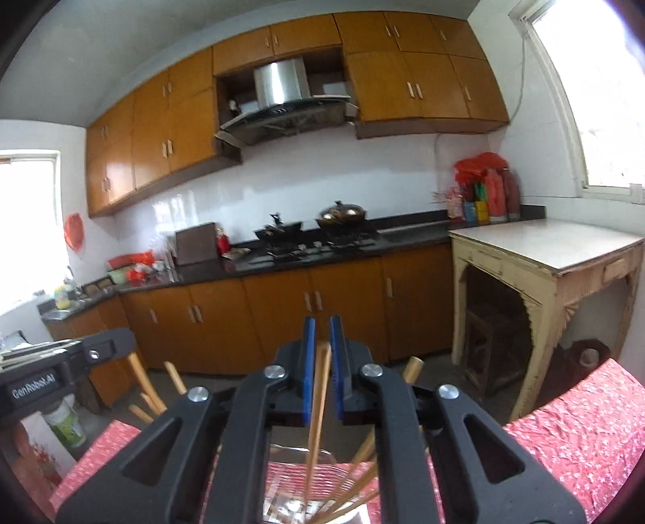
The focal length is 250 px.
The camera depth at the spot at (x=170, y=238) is 188 cm.
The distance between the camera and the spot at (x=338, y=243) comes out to 147 cm.
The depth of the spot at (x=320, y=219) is 146 cm.
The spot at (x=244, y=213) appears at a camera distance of 182 cm.
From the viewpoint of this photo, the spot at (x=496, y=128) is 134 cm away.
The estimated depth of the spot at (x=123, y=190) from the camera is 147 cm.
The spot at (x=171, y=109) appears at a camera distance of 130 cm.
